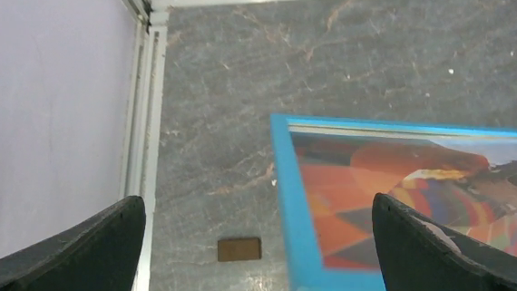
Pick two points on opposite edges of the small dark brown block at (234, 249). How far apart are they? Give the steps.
Real size ~ 6.1 cm
Edge pixels: (218, 250), (260, 248)
Apparent size = sqrt((260 - 218)**2 + (250 - 248)**2) = 42 px
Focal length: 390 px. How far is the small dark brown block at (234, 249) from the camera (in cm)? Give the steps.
Distance = focal length * real size / apparent size = 390 * 6.1 / 42 = 56.6 cm
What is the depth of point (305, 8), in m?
0.67
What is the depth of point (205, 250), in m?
0.57
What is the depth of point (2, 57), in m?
0.40
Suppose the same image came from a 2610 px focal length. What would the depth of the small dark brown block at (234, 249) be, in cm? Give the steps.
Distance = focal length * real size / apparent size = 2610 * 6.1 / 42 = 379.1 cm
